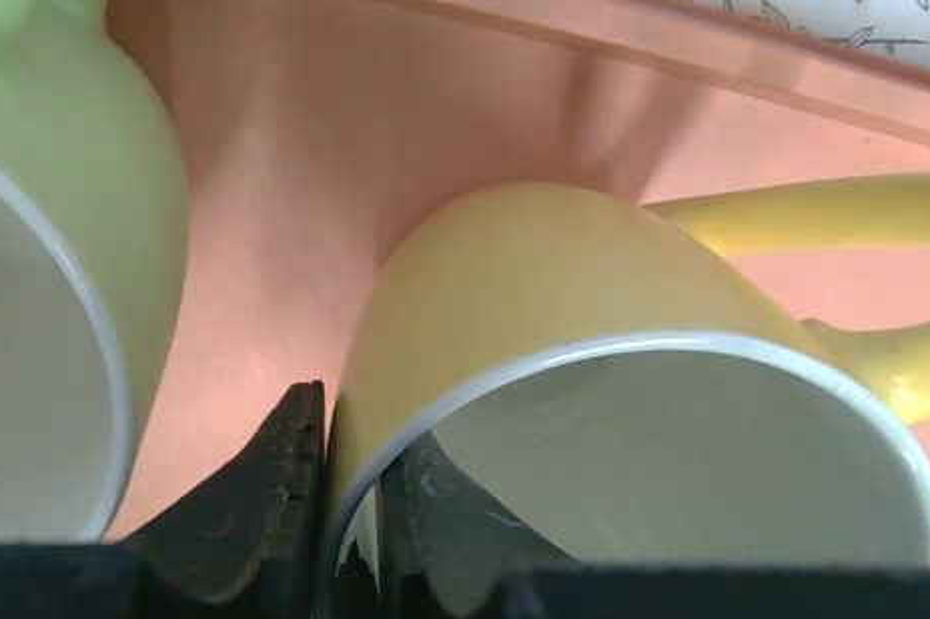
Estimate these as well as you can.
Input: Seen from the camera, does the tray at [409, 69] have to move closer or farther to get over to the light green mug at [49, 111]?
Output: Closer
Input: Looking at this image, is the tray at [409, 69] placed to the right or the left of the light green mug at [49, 111]?
Output: Right
